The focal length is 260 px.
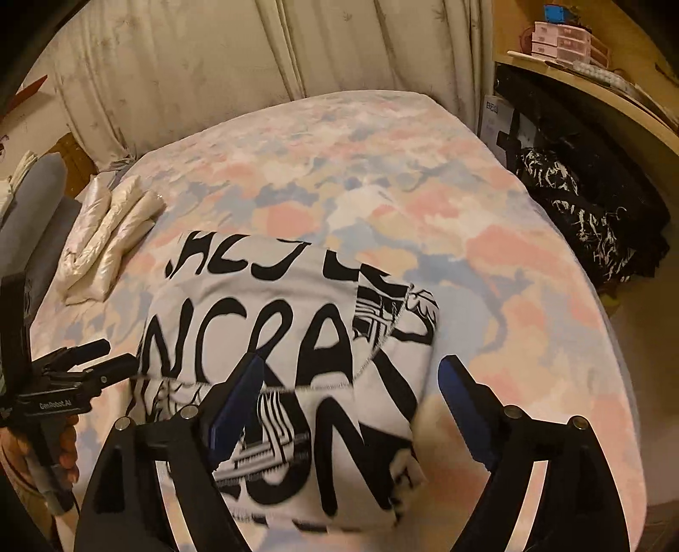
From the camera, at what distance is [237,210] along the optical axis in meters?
0.44

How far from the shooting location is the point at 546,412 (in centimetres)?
19.0

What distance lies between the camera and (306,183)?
0.46 meters

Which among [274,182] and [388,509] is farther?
[274,182]

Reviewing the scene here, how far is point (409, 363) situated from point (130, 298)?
1.560 feet

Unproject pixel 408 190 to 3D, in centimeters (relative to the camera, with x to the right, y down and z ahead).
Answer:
(10.4, -16.7, 40.2)

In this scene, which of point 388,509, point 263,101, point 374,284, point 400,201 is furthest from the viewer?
point 263,101

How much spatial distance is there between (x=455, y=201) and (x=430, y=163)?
0.400 ft

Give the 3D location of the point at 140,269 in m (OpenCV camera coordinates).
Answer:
(-0.405, -0.043, 0.397)

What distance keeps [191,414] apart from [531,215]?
466 millimetres

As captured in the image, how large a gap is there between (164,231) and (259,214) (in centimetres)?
24.5

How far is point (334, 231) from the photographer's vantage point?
369mm

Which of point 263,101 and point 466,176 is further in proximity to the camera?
point 263,101

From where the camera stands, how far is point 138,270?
1.306 feet

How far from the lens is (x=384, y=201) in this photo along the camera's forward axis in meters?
0.40

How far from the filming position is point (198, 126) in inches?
44.46

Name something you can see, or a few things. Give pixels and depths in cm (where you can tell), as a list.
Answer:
- bed [488,263]: 30.0 cm
- folded garment [289,340]
- desk [594,106]

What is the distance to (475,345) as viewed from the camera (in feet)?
0.81
